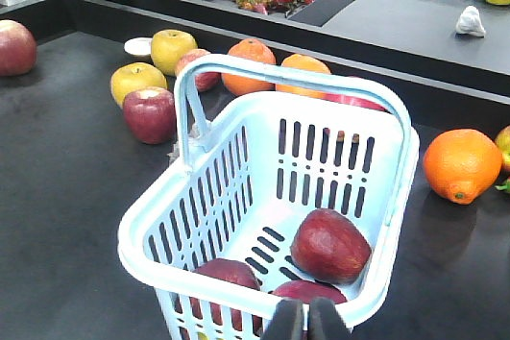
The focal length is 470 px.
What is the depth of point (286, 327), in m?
0.10
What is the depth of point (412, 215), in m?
0.61
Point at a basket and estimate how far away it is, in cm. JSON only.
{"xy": [274, 158], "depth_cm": 54.7}
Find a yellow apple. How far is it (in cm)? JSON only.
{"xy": [137, 76], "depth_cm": 71.0}
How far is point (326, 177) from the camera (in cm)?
54.3
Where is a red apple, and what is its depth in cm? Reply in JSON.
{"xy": [17, 43], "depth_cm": 78.4}
